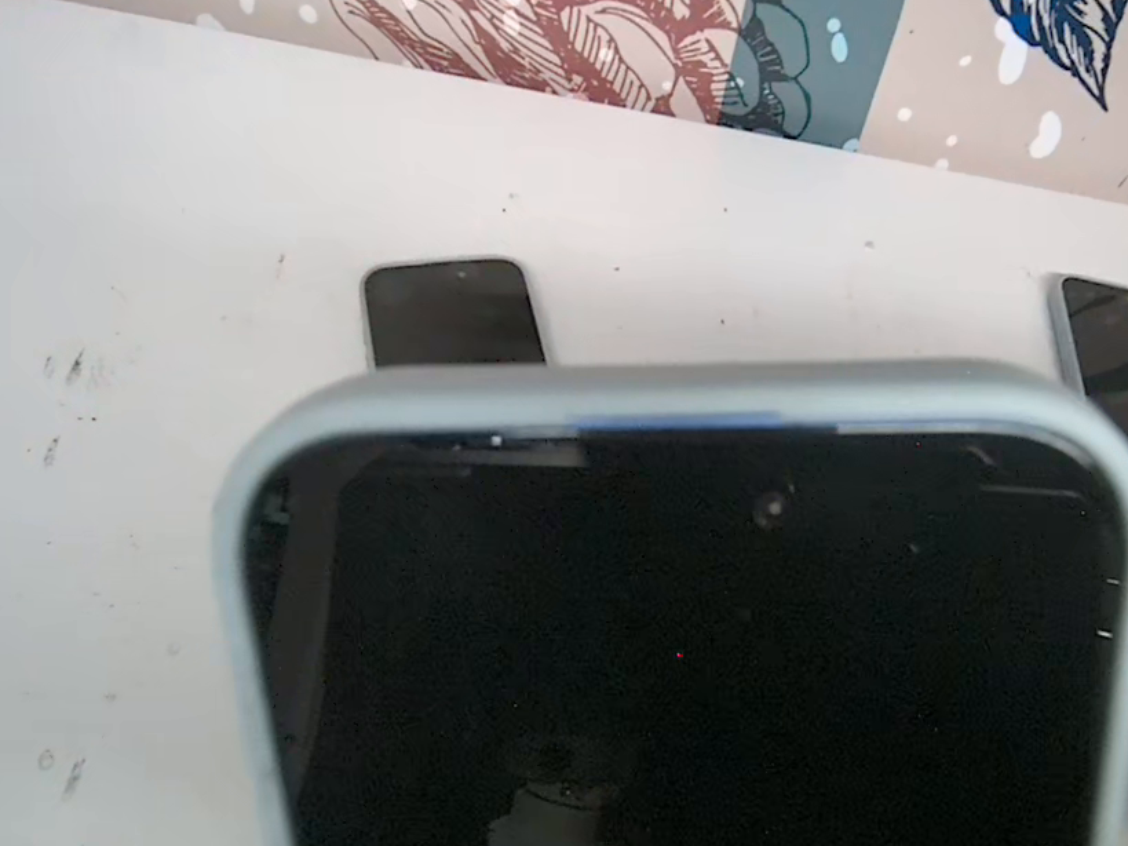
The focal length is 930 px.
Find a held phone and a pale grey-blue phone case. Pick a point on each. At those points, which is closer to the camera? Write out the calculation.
Held phone: at (451, 309), depth ~ 40.5 cm
Pale grey-blue phone case: at (251, 633), depth ~ 7.4 cm
Depths: 7.4 < 40.5
Closer: pale grey-blue phone case
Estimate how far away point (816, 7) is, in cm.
50.7
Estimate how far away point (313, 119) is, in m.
0.467
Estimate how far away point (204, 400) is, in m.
0.369
